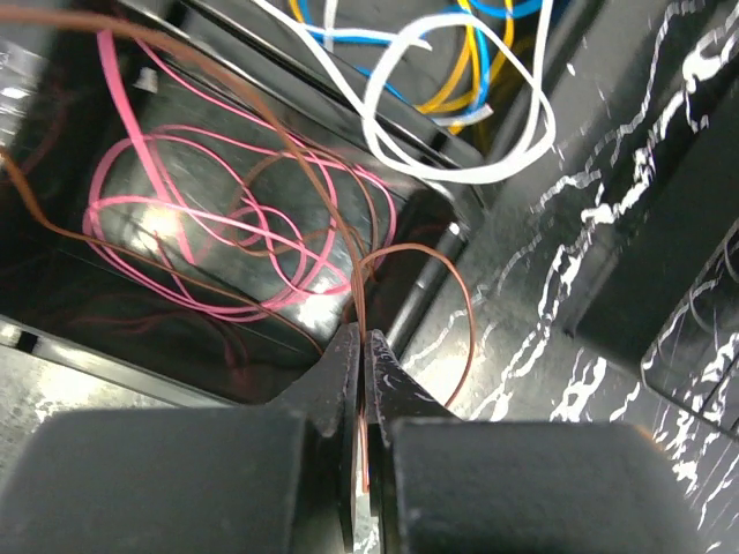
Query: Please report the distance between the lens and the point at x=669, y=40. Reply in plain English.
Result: Around 25.4 cm.
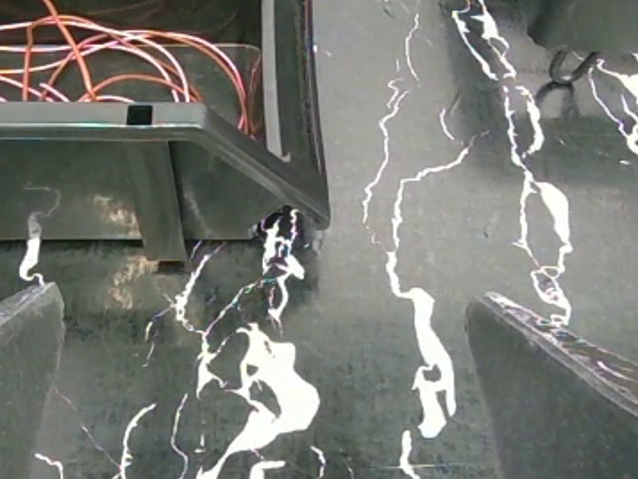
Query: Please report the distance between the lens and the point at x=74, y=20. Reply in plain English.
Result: Around 28.6 cm.
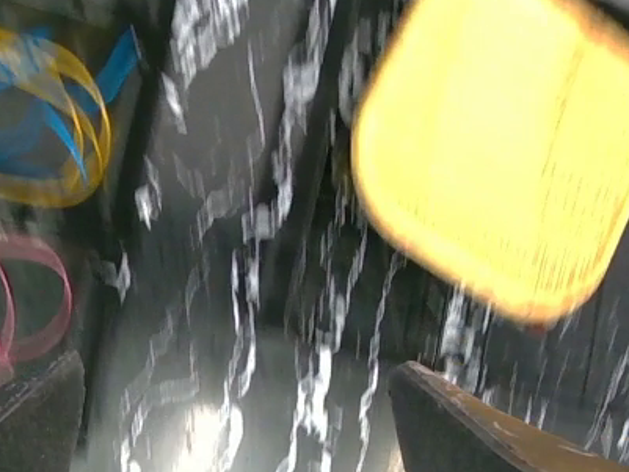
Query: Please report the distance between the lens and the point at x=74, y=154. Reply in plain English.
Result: Around 37.4 cm.
